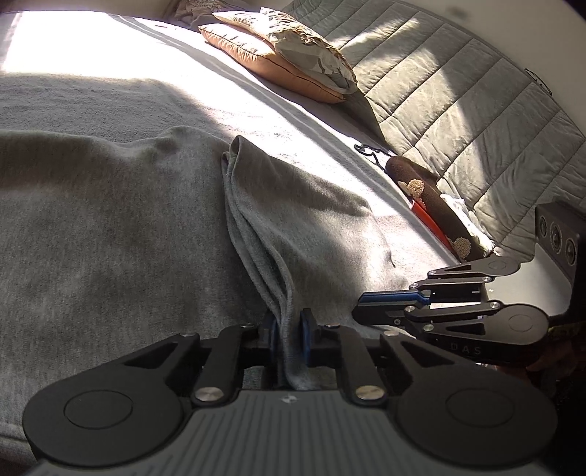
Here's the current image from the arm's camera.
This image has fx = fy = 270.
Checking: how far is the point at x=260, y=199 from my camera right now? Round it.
20 cm or so.
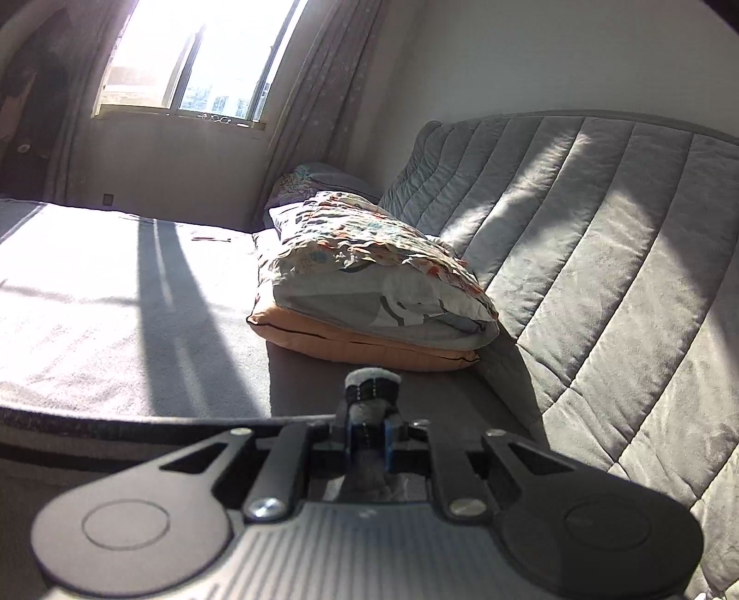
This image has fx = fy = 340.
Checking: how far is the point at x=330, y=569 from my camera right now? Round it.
4 cm or so.
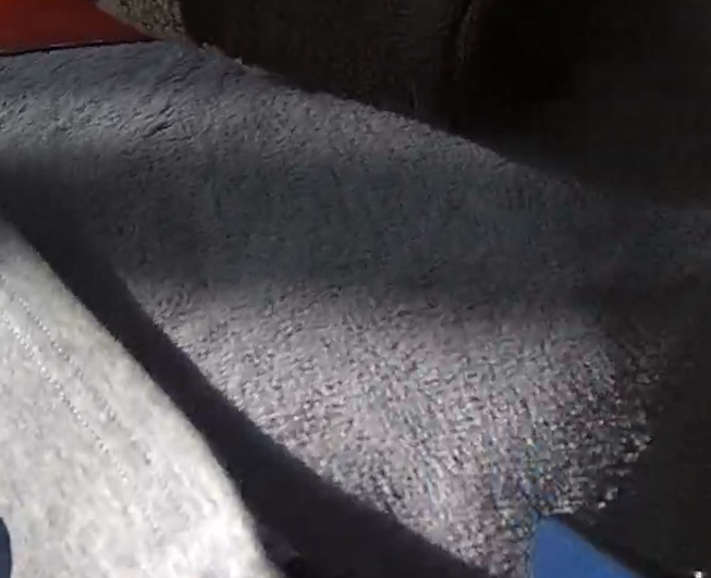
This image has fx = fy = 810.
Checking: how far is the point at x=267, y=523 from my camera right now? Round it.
16 cm or so.
